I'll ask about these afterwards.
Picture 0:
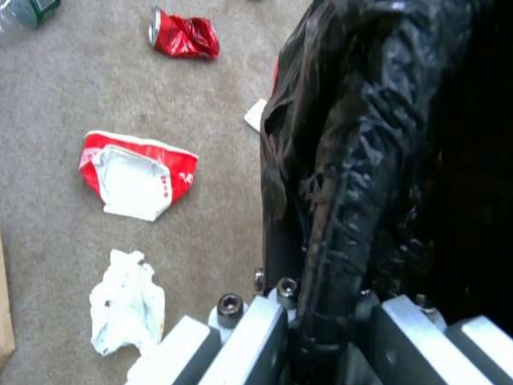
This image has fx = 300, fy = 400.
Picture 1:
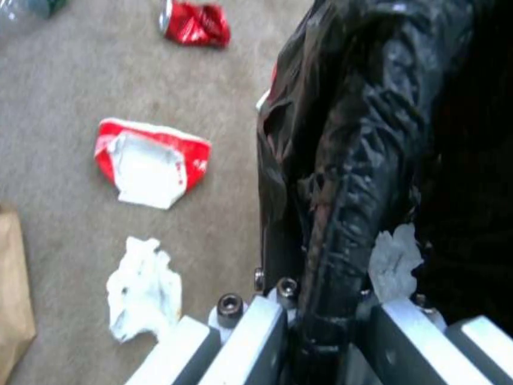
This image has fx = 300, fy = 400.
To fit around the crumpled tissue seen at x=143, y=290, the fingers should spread 4 inches.
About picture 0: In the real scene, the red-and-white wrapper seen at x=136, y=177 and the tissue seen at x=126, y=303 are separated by 5 inches, point to point.
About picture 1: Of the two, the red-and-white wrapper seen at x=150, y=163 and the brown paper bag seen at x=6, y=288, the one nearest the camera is the brown paper bag.
